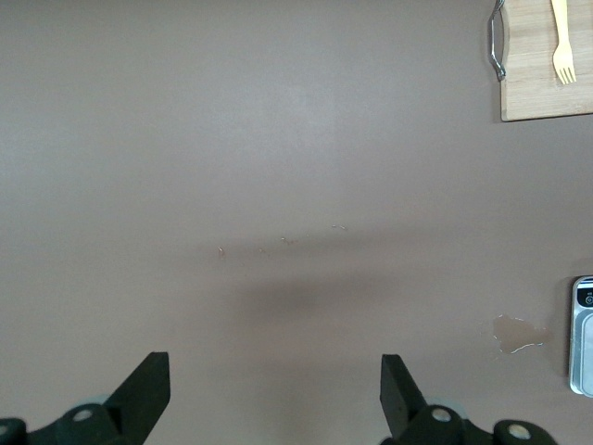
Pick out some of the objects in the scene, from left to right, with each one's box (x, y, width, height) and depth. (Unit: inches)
1. water puddle: [493, 314, 58, 40]; 23.5 in
2. wooden tray: [501, 0, 92, 121]; 20.6 in
3. wooden fork: [551, 0, 25, 84]; 20.2 in

